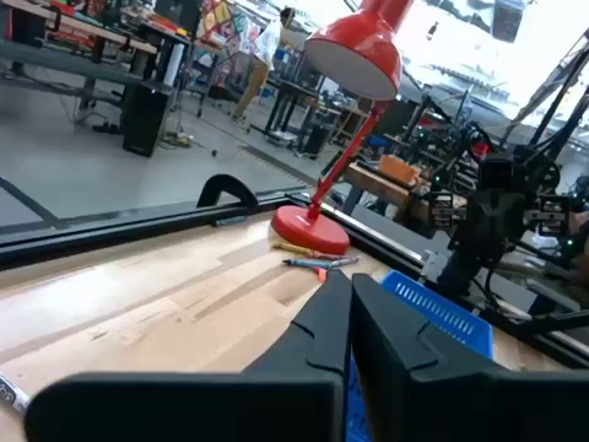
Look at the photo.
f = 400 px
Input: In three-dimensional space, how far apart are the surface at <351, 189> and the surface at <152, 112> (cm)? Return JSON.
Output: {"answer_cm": 242.3}
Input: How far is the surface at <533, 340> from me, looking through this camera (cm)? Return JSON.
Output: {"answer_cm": 67.0}
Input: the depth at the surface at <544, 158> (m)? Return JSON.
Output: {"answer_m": 0.579}
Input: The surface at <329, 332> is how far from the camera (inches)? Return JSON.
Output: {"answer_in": 2.7}
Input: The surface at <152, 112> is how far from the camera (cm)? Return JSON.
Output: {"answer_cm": 361.1}
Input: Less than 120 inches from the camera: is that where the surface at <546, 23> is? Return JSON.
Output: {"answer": false}
